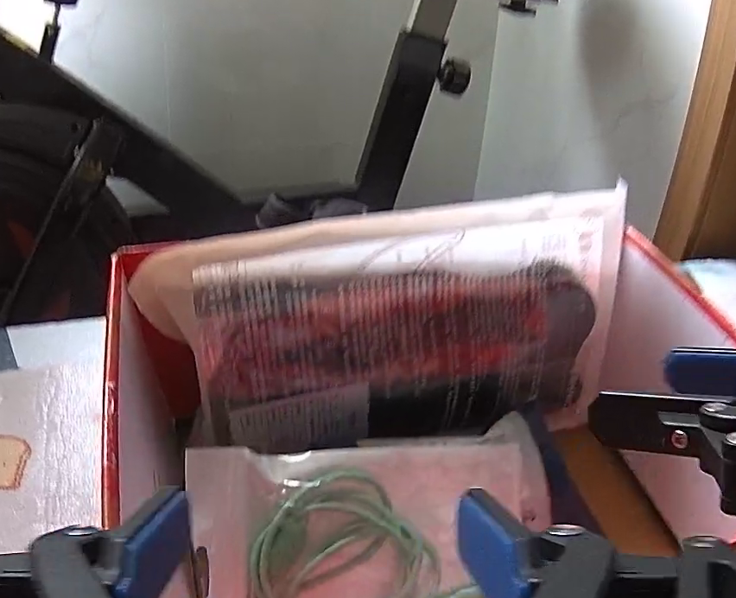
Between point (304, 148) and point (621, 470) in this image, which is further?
point (304, 148)

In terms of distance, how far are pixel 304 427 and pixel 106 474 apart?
13.4 centimetres

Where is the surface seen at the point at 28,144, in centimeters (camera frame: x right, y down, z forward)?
(-42.2, -20.1, 71.5)

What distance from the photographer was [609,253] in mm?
345

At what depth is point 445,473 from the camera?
0.291 meters

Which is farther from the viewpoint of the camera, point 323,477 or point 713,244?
point 713,244

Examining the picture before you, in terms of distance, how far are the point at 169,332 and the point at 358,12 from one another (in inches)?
35.35

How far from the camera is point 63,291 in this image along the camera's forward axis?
83.2cm

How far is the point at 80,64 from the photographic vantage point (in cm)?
95.0

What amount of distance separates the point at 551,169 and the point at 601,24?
26.1 centimetres

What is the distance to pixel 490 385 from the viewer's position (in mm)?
342

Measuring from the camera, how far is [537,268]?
33.4 cm

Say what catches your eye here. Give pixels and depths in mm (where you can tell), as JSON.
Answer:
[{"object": "coiled green cable", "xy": [341, 561]}, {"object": "red cardboard box", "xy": [112, 371], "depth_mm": 235}, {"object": "large clear bag", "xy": [402, 336]}, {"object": "black exercise bike", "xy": [137, 143], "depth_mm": 780}]

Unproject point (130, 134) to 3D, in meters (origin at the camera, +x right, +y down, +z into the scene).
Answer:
(-0.301, -0.215, 0.771)

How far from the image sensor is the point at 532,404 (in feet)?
1.111

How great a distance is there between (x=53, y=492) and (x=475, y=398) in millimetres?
244

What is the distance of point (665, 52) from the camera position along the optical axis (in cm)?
68.6

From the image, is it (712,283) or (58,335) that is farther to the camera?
(712,283)
